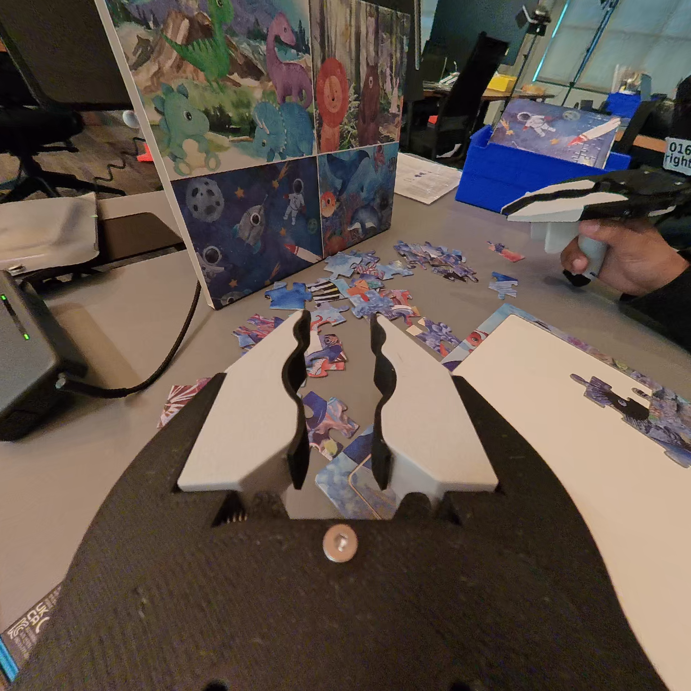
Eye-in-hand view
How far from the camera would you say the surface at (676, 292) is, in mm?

Maybe 303mm.

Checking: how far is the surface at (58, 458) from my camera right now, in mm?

Its depth is about 173mm.

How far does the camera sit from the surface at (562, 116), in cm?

Roughly 59.9cm from the viewpoint.

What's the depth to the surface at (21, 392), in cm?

The surface at (21, 392) sits about 16.6cm away.

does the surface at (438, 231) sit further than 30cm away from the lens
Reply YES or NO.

YES.

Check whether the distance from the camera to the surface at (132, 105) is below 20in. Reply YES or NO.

YES.

